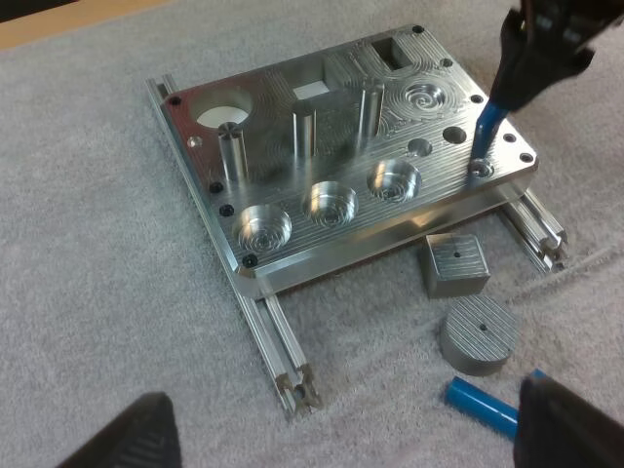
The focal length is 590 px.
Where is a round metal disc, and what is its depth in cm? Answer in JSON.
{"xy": [480, 331], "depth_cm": 38.8}
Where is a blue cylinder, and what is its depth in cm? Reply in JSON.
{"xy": [471, 400], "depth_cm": 36.8}
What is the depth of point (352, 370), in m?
0.399
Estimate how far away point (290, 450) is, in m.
0.371
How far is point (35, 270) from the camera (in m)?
0.434
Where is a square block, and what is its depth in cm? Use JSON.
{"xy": [453, 265], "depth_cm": 41.3}
